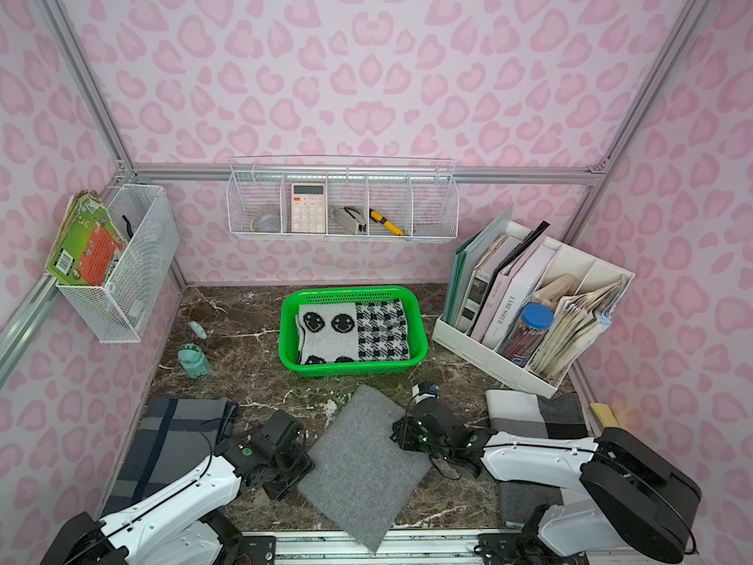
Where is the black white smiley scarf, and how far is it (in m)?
(376, 330), 1.049 m
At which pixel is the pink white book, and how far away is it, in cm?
(491, 326), 98.8 cm
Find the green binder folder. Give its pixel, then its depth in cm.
(468, 256), 85.0 cm
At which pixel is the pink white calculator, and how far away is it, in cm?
(305, 218), 97.0 cm
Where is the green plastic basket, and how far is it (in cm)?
(417, 327), 101.9 cm
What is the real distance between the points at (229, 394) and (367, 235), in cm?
53.9
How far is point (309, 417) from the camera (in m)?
0.943
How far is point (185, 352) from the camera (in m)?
0.958
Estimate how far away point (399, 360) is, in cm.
97.4
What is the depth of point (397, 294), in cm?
107.4
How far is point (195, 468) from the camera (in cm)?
55.5
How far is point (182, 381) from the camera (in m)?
1.013
